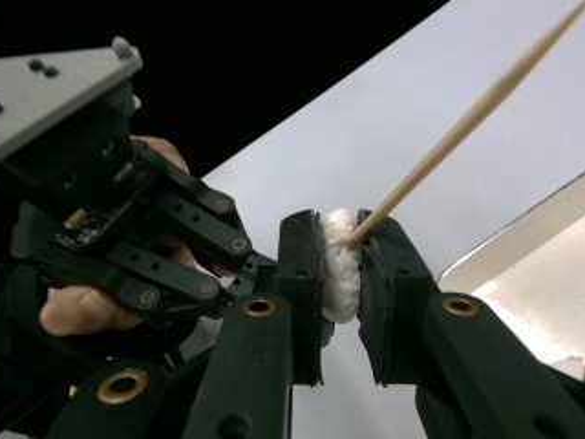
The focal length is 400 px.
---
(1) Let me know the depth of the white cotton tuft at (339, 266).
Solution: 3.7 inches
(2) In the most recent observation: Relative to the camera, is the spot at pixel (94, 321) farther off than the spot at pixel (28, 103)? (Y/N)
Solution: Y
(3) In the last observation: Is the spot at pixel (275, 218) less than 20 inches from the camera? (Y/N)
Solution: Y
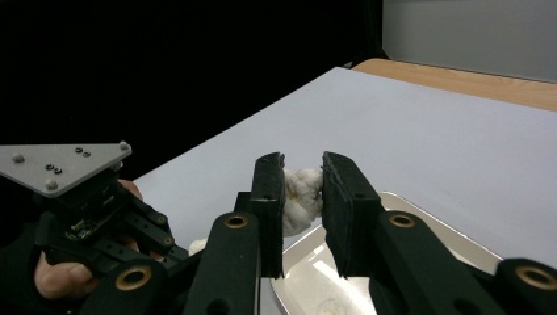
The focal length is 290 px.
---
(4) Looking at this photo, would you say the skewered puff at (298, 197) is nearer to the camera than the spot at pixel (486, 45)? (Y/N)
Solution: Y
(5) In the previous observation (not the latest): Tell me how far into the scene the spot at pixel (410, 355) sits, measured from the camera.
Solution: 2.9 inches
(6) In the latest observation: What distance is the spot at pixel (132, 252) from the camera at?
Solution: 8.4 inches
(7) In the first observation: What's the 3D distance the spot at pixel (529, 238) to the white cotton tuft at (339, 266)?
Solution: 5.5 inches
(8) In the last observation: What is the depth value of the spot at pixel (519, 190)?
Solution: 10.2 inches
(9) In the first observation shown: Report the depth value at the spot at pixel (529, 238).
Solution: 7.4 inches
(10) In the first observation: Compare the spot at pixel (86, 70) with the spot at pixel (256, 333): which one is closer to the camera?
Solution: The spot at pixel (256, 333)
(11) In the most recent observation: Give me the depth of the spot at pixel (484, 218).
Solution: 9.8 inches
